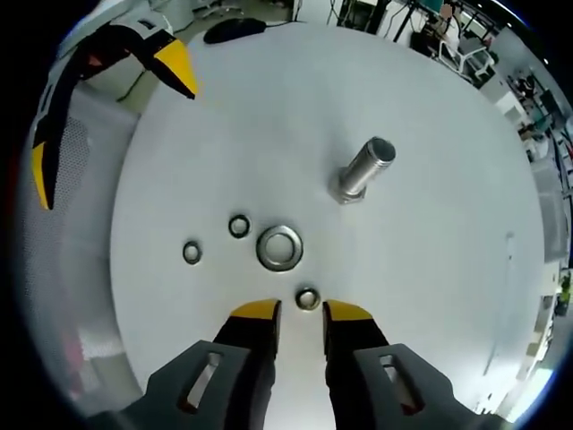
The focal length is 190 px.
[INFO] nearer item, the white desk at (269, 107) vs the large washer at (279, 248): large washer
